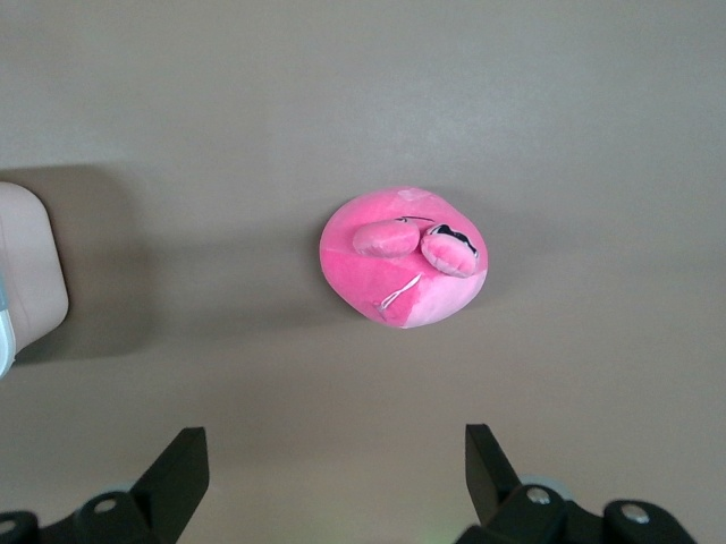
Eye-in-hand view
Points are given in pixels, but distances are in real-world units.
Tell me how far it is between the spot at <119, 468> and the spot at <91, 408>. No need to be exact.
4 in
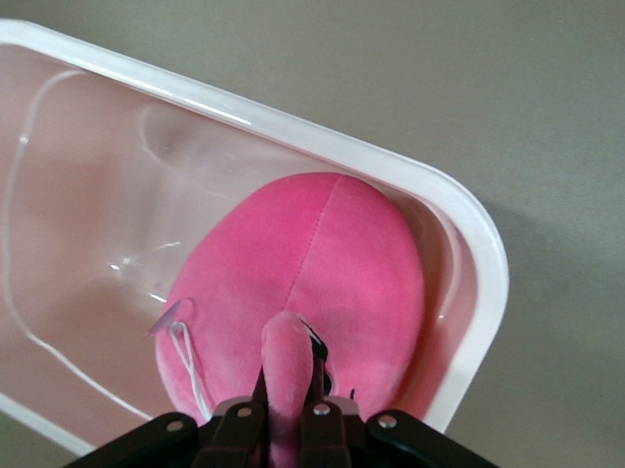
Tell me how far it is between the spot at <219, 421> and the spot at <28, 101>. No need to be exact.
10 in
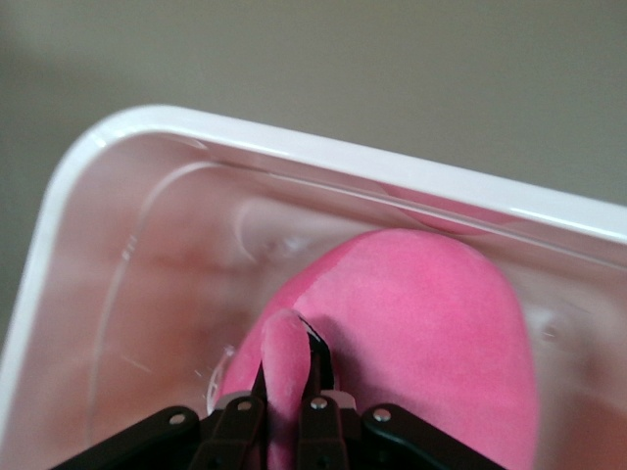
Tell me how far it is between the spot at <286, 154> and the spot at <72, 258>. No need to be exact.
5 in
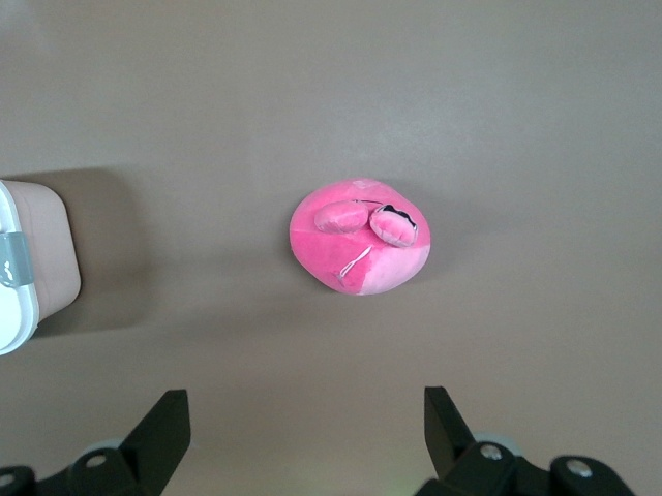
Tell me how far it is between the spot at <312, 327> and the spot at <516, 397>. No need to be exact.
14 in
